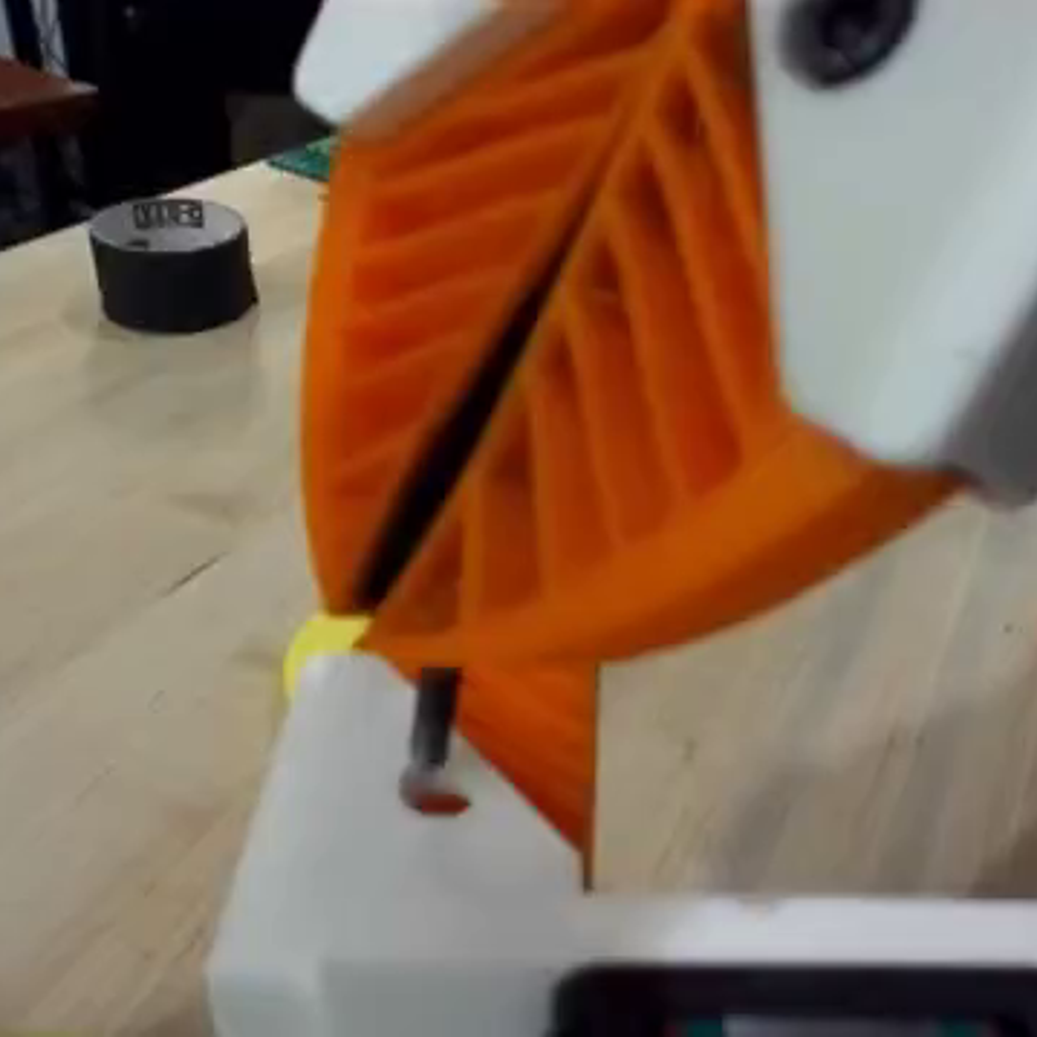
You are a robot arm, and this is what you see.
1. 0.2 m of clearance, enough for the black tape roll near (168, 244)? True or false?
true
